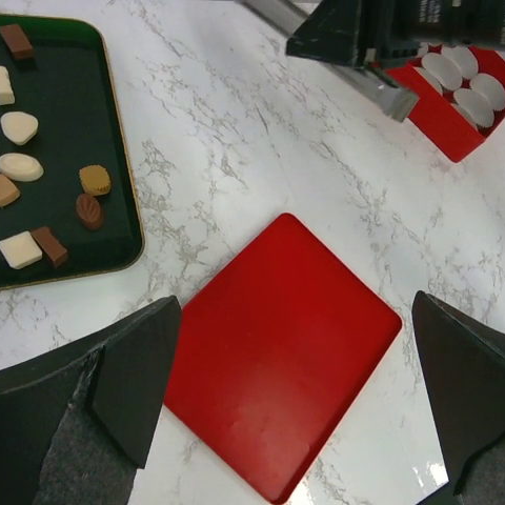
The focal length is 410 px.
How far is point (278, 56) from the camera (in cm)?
60.0
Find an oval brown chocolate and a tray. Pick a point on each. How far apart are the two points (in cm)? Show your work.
Oval brown chocolate: at (89, 213), depth: about 40.7 cm
Tray: at (286, 334), depth: about 45.0 cm
Difference across the image: about 23.3 cm
Depth difference = 45.0 - 40.7 = 4.3 cm
Straight-line distance = sqrt(difference across the image^2 + depth difference^2) = sqrt(23.3^2 + 4.3^2) = 23.7 cm
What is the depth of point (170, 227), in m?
0.450
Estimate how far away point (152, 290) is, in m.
0.420
